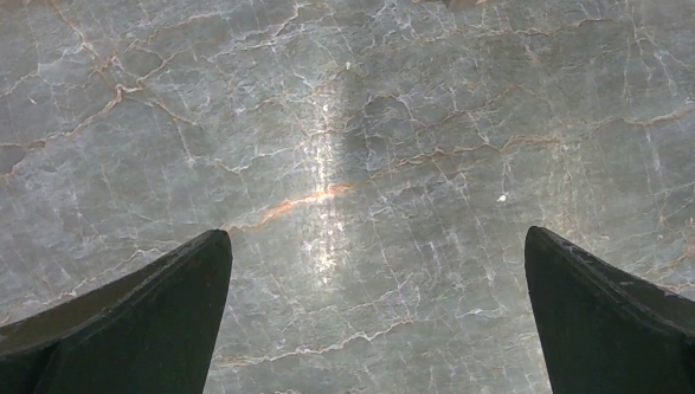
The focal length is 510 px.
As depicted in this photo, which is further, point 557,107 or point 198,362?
point 557,107

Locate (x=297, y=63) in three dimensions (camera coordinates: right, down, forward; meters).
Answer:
(-0.026, -0.070, 0.267)

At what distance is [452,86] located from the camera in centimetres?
25.9

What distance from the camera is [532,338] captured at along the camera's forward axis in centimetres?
28.0

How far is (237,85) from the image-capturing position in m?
0.27

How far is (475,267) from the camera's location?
0.28m

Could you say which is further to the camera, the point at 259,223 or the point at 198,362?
the point at 259,223

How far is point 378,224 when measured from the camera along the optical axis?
0.912ft

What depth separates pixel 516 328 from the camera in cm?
28.0

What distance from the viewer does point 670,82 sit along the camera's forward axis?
0.802ft

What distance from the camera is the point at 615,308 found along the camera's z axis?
0.291 feet

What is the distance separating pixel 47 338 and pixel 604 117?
0.25 m

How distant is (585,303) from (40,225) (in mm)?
300

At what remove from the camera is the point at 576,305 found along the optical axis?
107 mm

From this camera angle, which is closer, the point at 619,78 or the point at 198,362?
the point at 198,362

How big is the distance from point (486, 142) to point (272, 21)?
5.00 inches

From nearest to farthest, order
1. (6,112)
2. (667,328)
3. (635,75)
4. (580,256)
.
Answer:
(667,328) → (580,256) → (635,75) → (6,112)

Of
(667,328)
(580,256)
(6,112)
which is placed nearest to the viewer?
(667,328)

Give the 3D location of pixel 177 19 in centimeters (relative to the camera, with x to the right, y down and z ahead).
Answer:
(-8.9, -9.3, 27.0)

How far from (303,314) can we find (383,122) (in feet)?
0.38

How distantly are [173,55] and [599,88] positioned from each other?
222mm

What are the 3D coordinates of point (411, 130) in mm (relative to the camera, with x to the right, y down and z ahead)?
(34, -35, 266)

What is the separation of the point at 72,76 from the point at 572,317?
0.28 m
